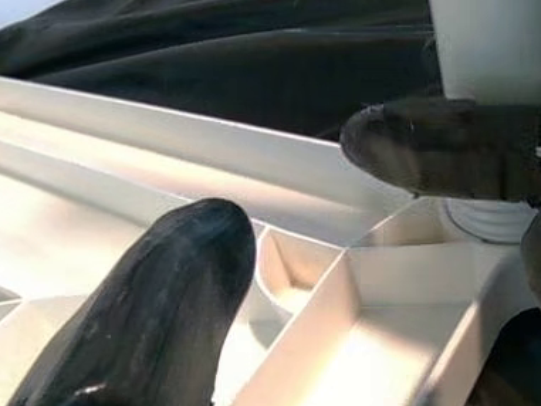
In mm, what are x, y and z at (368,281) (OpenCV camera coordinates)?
(31, 25, 182)

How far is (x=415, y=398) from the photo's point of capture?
16.1 centimetres

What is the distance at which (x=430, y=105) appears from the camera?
0.150m

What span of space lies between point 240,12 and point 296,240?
352mm

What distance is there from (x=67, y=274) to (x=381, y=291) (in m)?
0.137

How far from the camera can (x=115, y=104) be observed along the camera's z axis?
313mm

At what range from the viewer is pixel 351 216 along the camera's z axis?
0.219 m

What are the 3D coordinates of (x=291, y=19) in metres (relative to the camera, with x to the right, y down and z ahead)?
(0.017, -0.146, 0.460)

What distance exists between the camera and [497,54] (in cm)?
14.1

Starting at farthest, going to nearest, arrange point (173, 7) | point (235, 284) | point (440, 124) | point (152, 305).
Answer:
point (173, 7) → point (440, 124) → point (235, 284) → point (152, 305)

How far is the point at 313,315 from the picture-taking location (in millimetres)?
176

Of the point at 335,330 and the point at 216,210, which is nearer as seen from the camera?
the point at 216,210

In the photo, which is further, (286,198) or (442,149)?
(286,198)

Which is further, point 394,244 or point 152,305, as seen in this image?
point 394,244

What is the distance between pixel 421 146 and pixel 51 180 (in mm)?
208

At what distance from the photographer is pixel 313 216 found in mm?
227

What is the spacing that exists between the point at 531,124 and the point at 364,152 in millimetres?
55

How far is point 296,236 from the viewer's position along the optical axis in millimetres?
200

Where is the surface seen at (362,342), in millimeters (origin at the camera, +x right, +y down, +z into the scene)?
(29, 44, 180)

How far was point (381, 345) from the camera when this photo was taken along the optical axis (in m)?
0.176

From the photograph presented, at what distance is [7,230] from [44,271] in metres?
0.048

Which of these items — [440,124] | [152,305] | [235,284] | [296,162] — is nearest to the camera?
[152,305]

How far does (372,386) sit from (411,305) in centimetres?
2.8
